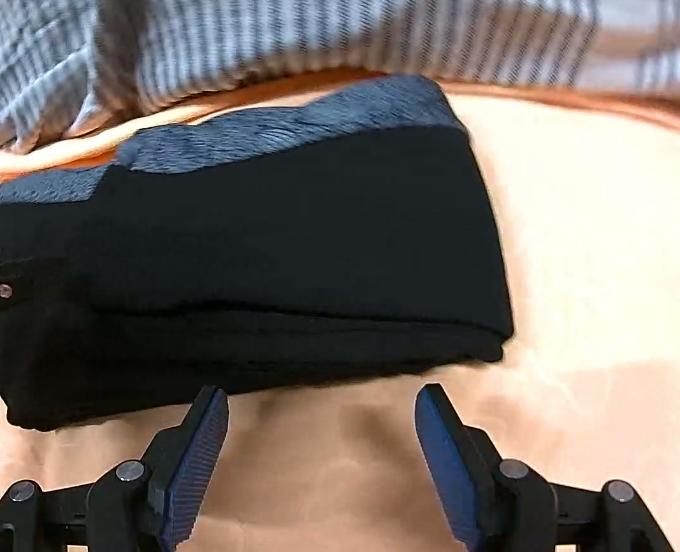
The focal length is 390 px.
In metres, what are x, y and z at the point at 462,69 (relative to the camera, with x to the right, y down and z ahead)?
(0.086, -0.143, 0.236)

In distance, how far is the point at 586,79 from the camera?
0.698 ft

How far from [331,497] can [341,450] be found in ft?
0.077

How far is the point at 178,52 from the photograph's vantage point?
0.779 ft

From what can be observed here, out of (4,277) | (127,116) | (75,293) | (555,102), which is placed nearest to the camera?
(4,277)

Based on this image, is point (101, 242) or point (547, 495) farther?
point (101, 242)

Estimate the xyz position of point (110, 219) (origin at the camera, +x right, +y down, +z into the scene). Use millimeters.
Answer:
(-121, -31, 181)

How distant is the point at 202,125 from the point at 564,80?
0.245 m

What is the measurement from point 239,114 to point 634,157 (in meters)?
0.267

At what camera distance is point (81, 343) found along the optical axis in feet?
0.530

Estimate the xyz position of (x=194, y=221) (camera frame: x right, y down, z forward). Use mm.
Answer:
(-70, -27, 179)

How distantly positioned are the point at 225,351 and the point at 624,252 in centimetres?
22.3

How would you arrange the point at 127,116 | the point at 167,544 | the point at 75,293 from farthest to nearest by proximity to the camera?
the point at 127,116
the point at 75,293
the point at 167,544

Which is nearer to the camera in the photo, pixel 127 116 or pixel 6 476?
pixel 6 476

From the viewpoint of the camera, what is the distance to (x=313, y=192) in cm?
17.9

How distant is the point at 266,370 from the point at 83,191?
0.229 metres

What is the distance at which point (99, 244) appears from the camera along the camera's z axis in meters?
0.172

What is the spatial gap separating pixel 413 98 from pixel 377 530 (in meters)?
0.219

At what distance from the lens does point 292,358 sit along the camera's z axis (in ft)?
0.515

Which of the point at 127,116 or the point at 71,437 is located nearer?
the point at 71,437

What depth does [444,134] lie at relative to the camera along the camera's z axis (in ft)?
0.614

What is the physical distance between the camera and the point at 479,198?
0.569ft

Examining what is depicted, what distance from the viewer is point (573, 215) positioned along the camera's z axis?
200mm
